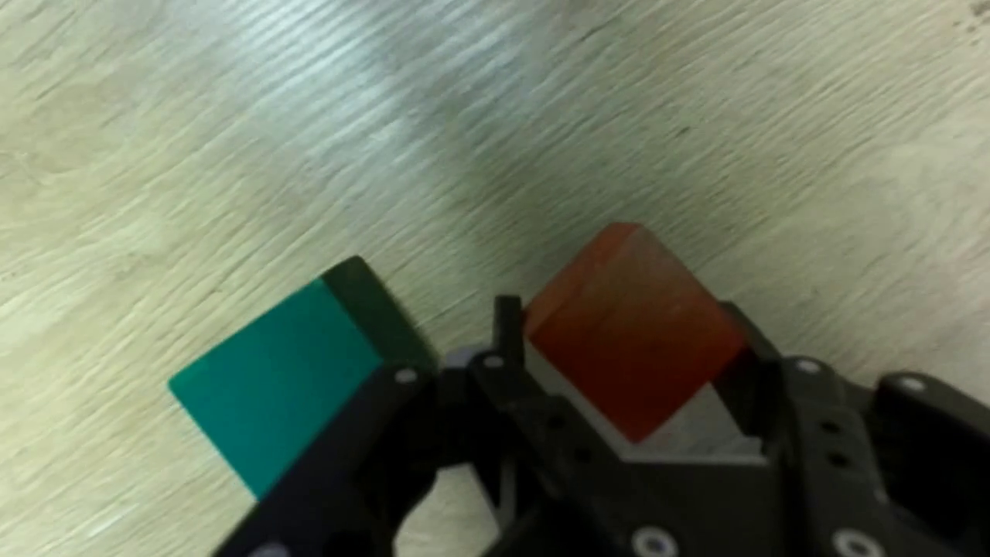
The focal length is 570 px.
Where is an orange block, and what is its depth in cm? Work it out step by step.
Location: (630, 327)
Endpoints: (569, 264), (694, 394)
Apparent size = √((694 − 569)² + (394 − 264)²) = 180 px
True size ≈ 4.6 cm
Distance from the camera = focal length × true size ÷ apparent size = 570 × 4.6 ÷ 180 = 14.6 cm
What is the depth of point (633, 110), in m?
0.192
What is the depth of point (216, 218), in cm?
19.1
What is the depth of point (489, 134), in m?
0.191
